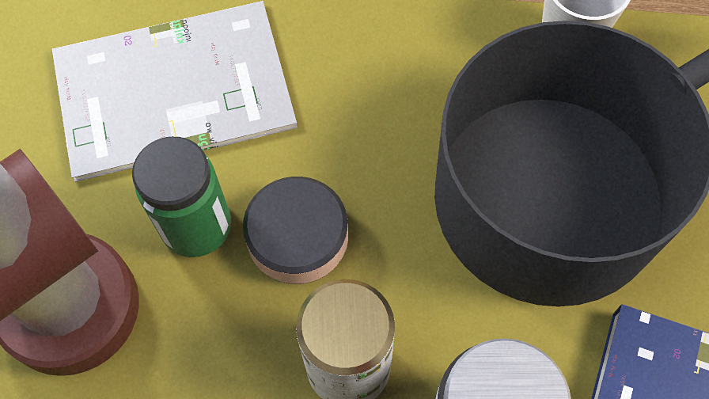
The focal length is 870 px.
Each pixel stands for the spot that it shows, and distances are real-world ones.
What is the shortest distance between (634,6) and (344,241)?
4.253 feet

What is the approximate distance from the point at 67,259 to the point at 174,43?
30.3 cm

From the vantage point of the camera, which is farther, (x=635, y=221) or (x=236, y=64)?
(x=236, y=64)

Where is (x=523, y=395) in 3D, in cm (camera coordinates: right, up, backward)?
(10.6, -12.3, -54.7)

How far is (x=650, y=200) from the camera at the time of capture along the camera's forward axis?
742mm

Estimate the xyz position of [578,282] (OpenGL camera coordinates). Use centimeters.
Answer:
(16.5, -6.1, -64.7)

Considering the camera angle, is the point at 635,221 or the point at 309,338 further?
the point at 635,221

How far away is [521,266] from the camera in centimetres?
64.3

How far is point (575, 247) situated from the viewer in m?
0.73

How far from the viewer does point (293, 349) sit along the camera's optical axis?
27.48 inches

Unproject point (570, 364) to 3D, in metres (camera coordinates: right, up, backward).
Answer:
(0.171, -0.130, -0.690)

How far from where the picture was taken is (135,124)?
2.532 feet

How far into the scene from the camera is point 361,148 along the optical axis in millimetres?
770

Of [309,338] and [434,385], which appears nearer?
[309,338]

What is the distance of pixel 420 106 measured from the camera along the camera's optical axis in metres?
0.79

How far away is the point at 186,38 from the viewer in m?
0.81

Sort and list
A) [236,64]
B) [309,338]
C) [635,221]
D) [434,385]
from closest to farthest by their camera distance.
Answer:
[309,338] < [434,385] < [635,221] < [236,64]

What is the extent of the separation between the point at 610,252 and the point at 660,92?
5.33 inches

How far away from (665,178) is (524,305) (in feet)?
0.53

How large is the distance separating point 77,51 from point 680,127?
1.736 ft

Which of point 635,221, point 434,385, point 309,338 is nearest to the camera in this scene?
point 309,338

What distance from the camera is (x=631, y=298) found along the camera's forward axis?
71.2 centimetres

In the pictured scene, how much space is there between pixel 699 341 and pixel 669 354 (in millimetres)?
26
